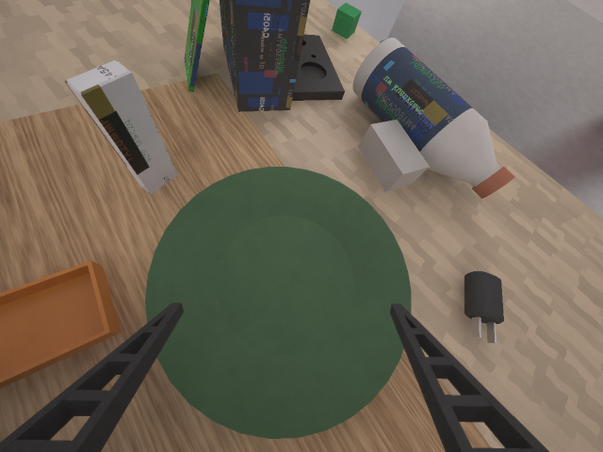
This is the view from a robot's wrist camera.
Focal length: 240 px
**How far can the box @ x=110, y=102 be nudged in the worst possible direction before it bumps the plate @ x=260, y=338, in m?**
0.033 m

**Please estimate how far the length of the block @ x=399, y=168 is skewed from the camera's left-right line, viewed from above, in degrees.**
67°

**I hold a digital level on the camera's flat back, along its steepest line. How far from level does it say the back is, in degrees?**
27°

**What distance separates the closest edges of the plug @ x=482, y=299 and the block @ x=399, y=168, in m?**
0.095 m

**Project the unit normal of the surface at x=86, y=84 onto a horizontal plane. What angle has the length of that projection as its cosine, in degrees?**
89°

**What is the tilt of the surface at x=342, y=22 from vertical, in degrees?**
0°

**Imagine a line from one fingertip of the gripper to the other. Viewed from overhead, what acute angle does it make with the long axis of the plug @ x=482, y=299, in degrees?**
72°

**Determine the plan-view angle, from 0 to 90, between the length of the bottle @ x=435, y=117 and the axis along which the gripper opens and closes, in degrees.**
53°

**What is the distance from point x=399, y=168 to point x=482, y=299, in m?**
0.123 m

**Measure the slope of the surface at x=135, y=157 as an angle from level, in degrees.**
90°

